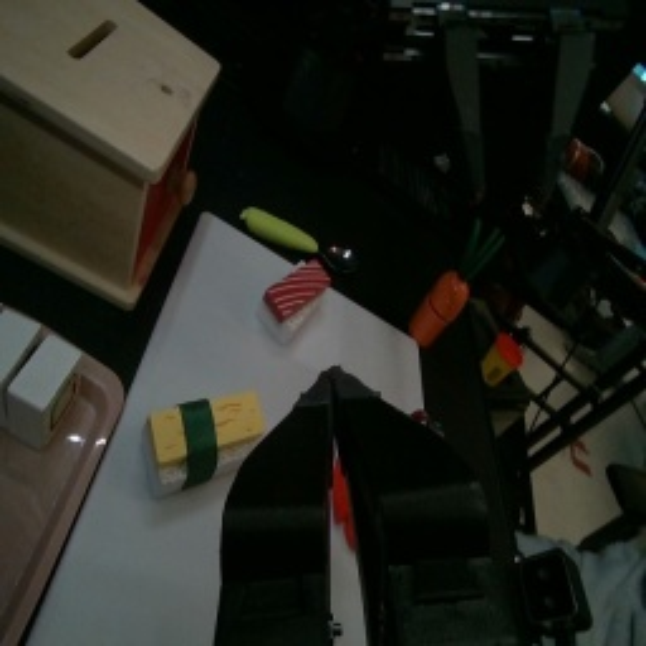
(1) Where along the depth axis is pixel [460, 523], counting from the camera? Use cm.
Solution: 7.1cm.
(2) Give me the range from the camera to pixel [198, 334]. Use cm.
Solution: 33.3cm.
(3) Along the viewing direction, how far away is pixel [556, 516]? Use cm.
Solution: 167.0cm.
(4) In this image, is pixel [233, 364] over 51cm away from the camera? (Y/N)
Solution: N.
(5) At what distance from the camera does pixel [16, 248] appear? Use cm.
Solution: 29.2cm.
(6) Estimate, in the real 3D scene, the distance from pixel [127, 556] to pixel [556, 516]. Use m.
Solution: 1.881m.
